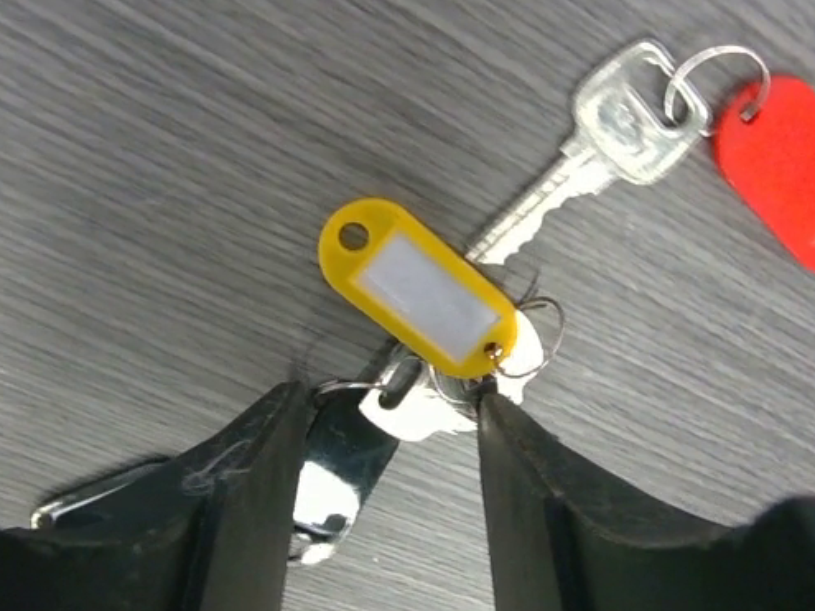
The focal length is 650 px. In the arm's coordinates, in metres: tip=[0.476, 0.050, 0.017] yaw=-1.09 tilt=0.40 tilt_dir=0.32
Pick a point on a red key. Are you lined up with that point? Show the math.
Red key: pixel (791, 162)
Spot straight below the gripper: (389, 398)
Error right in the picture ≈ 0.077 m
Error up in the picture ≈ 0.055 m
Picture right, in the arm's axes = (cos(yaw), sin(yaw)) = (cos(-1.09), sin(-1.09)) = (0.462, -0.887)
Picture up, in the arm's axes = (-sin(yaw), cos(yaw)) = (0.887, 0.462)
Move = error right · picture right + error up · picture up = 0.077 · (0.462, -0.887) + 0.055 · (0.887, 0.462) = (0.084, -0.043) m
New position = tip + move = (0.476, 0.050) + (0.084, -0.043) = (0.560, 0.007) m
Distance to move = √(0.084² + (-0.043)²) = 0.094 m
Lined up (within 0.02 m)? 0.094 ≥ 0.02, so no
